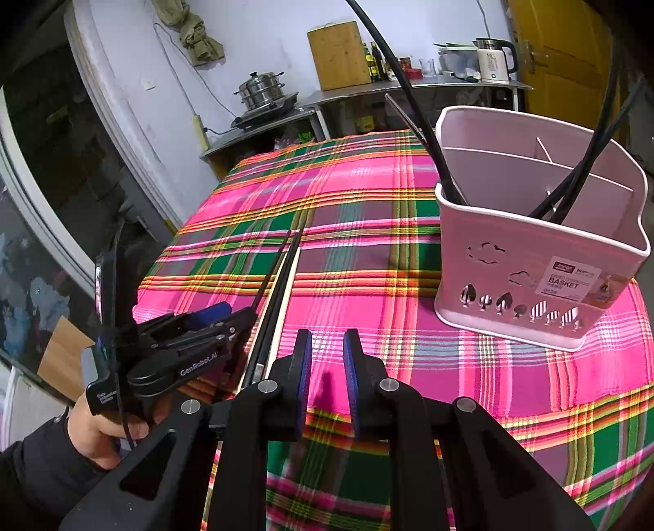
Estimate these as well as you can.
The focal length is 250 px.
Measured from the camera, the spot at pixel (375, 284) is 9.0 inches away.
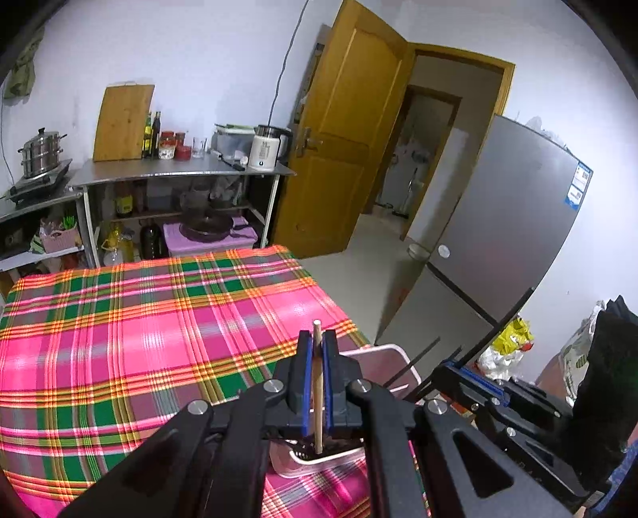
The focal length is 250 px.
Measured from the camera, the spot at pixel (111, 291) is 13.7 inches away.
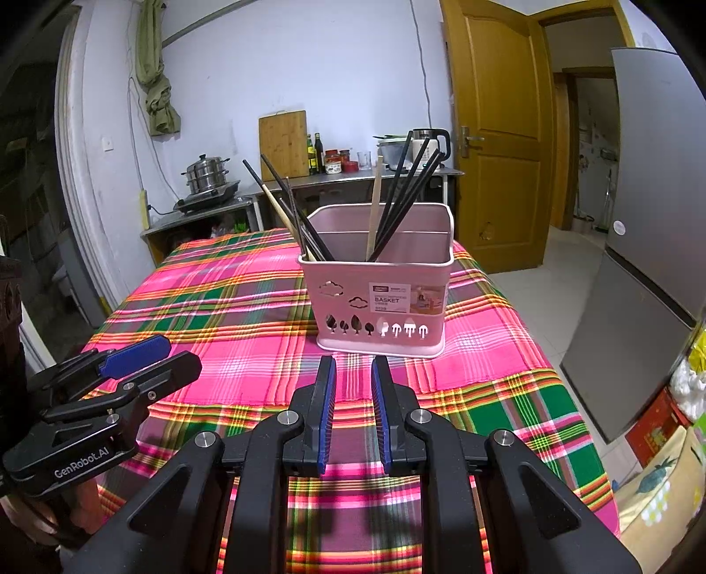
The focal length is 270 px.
Measured from the camera, the spot at pixel (360, 301) is 10.4 inches away.
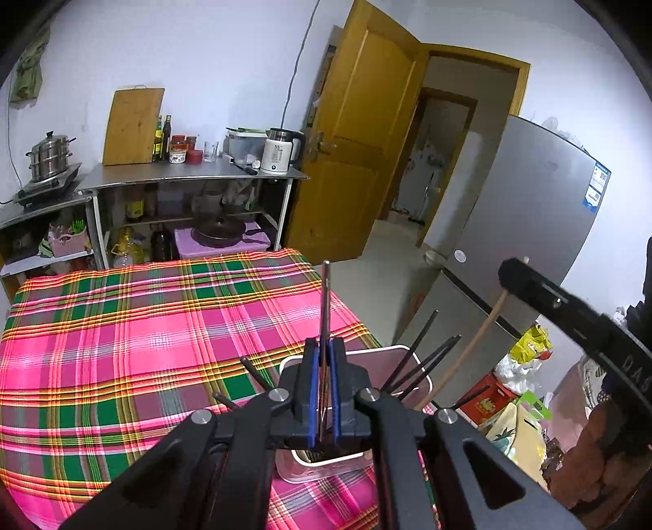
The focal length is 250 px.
Measured from the camera, the spot at pixel (289, 204) is 59.4 inches away.
